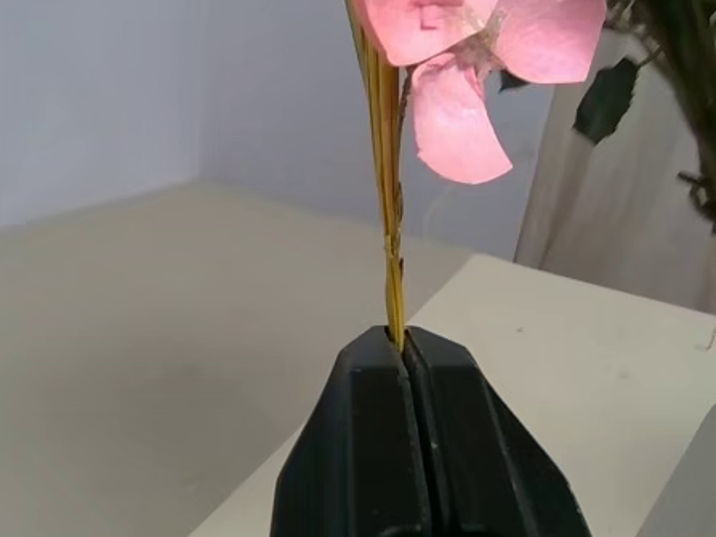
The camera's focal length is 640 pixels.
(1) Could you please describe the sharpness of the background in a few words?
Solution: Soft and slightly blurry
(2) how far between the point at column 385, row 157 and the spot at pixel column 643, row 215
In centimeters, please. Number only.
Solution: 101.2
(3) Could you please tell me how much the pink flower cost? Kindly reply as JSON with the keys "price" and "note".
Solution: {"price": null, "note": "The price can't be told from this photo."}
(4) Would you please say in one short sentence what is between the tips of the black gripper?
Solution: A bundle of thin yellowish stems is between the tips of the black gripper.
